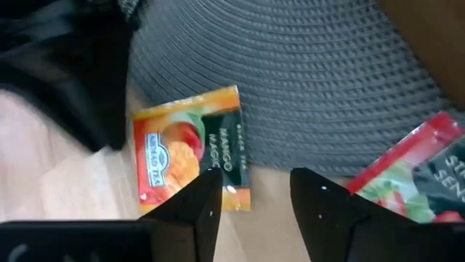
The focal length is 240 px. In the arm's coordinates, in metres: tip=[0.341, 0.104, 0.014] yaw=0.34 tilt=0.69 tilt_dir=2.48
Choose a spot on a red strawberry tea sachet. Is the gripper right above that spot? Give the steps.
Red strawberry tea sachet: at (412, 181)
Where the gripper would land: (268, 173)
Offset right in the image ≈ 0.065 m
Offset up in the image ≈ -0.004 m
Image right, in the arm's axes = (cos(yaw), sin(yaw)) = (cos(0.34), sin(0.34)) = (0.943, 0.333)
Image up, in the arm's axes = (-sin(yaw), cos(yaw)) = (-0.333, 0.943)
Move = offset right × image right + offset up × image up = 0.065 × (0.943, 0.333) + (-0.004) × (-0.333, 0.943) = (0.063, 0.018) m
New position = tip + move = (0.341, 0.104) + (0.063, 0.018) = (0.404, 0.122) m
Distance to move = √(0.063² + 0.018²) = 0.066 m
Lined up (within 0.02 m)? 0.066 ≥ 0.02, so no
